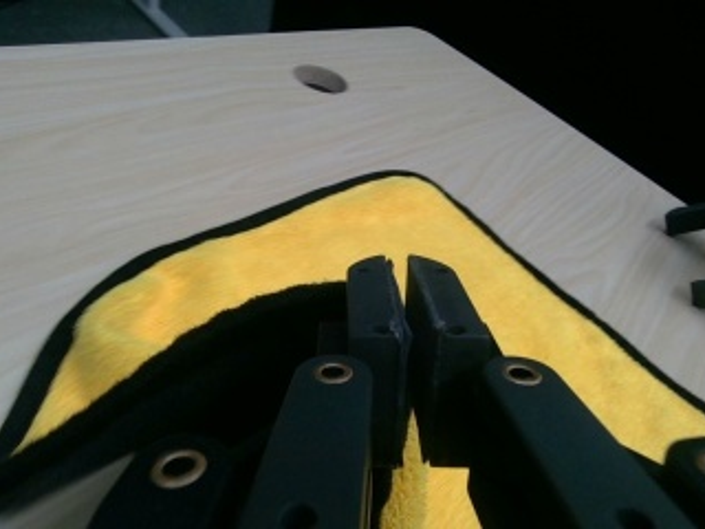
(1) Which is the more faraway one, point (x=646, y=364) or point (x=23, y=263)? Tell me briefly.
Solution: Point (x=646, y=364) is further.
(2) camera to point (x=73, y=25) longer than camera to point (x=250, y=267)?
Solution: yes
(3) Is point (x=34, y=38) more than 350 cm from where the picture was taken?
Solution: no
(4) Is point (x=364, y=422) less than 10 cm away from where the picture was taken?
Solution: yes
(5) Where along the depth axis is point (x=692, y=347), counting from the camera? Tell me briefly.
Solution: Roughly 32.0 cm.
